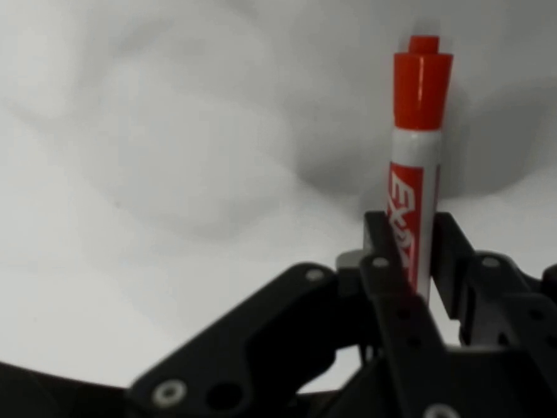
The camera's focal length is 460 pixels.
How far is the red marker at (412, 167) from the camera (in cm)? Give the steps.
Physical span ≈ 1.6 cm
Edge pixels: (390, 165), (439, 170)
Span in pixels = √((439 − 390)² + (170 − 165)²) = 49 px
Distance from the camera = focal length × physical span ÷ span in pixels = 460 × 1.6 ÷ 49 = 15.0 cm
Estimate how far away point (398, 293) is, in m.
0.106
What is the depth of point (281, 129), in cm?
17.4
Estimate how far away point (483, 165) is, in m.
0.177
